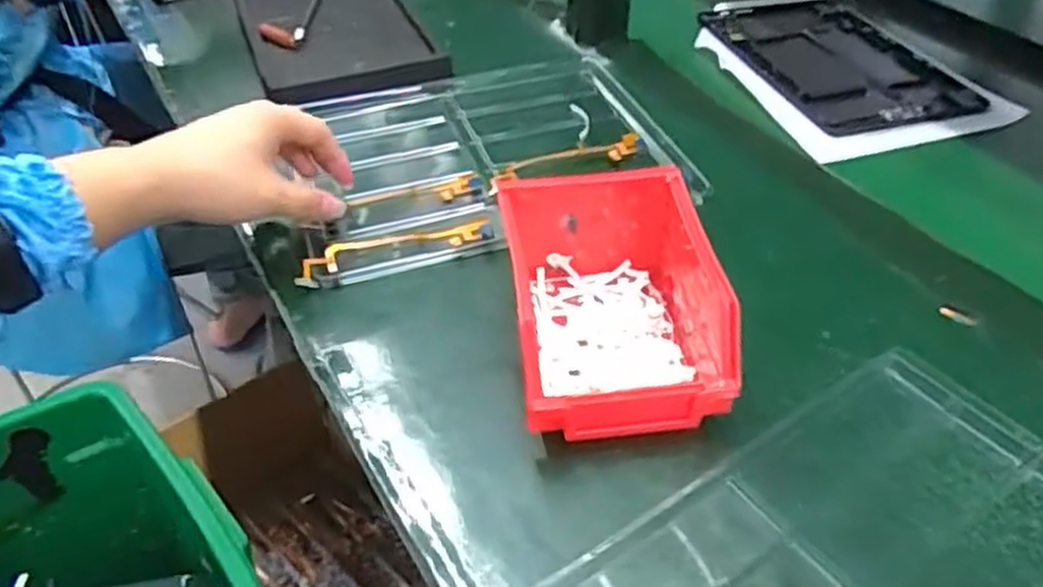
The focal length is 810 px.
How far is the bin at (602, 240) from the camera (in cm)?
43.0
